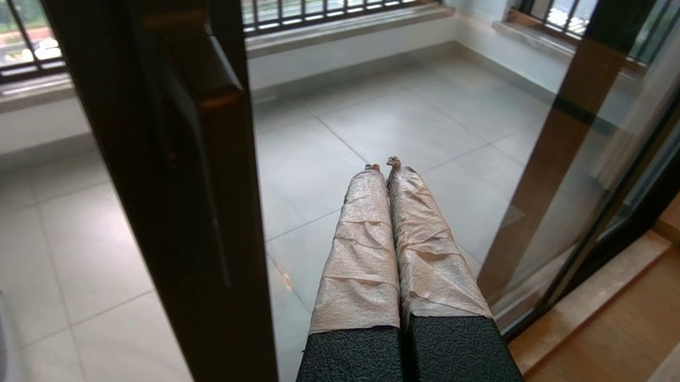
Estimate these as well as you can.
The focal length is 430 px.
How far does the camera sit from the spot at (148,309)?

1.28 m

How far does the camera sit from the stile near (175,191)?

0.26 m

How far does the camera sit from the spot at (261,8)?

2.00 m

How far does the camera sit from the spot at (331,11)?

2.24 m

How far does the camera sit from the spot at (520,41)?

2.44 m

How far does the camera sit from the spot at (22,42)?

1.55 m

